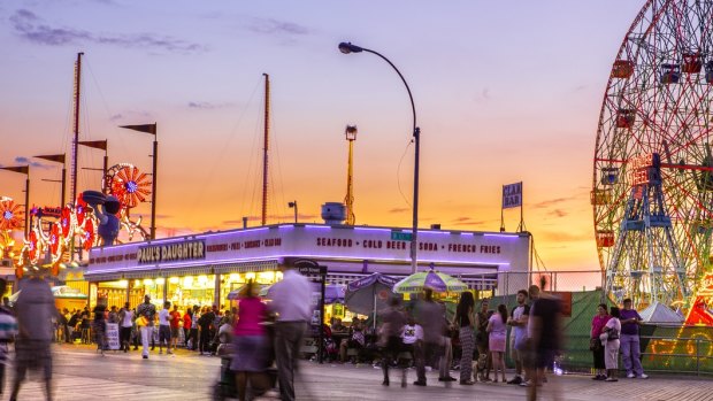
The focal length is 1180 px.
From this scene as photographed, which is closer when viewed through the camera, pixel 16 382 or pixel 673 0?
pixel 16 382

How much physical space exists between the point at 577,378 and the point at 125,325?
18071 millimetres

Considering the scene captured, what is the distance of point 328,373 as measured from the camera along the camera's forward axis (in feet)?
89.3

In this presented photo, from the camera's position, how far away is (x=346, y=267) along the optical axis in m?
48.0

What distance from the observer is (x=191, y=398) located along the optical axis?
17.8m

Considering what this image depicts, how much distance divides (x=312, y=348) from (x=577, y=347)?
31.3 ft

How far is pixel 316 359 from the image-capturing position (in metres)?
35.2

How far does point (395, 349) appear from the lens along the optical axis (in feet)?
75.5

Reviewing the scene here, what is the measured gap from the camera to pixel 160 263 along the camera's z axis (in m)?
58.4

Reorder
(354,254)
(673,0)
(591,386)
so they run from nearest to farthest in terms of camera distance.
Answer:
(591,386) → (354,254) → (673,0)

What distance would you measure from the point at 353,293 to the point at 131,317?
360 inches

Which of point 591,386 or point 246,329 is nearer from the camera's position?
point 246,329

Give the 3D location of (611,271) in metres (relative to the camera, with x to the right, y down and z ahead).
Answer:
(13.06, 3.66, 60.38)

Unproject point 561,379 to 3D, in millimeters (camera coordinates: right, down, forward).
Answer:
(4669, 4080, 26781)

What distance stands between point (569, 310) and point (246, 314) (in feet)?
52.5

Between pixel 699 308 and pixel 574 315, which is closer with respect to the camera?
pixel 574 315

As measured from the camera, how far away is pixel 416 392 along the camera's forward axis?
836 inches

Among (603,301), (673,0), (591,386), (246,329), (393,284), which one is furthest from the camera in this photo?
(673,0)

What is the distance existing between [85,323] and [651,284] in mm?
27248

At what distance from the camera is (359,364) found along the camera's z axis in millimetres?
33844

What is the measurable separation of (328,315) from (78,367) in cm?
2062

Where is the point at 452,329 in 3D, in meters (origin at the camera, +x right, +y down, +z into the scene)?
(2.31, 3.10, 28.34)

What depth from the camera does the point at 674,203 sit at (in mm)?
58344
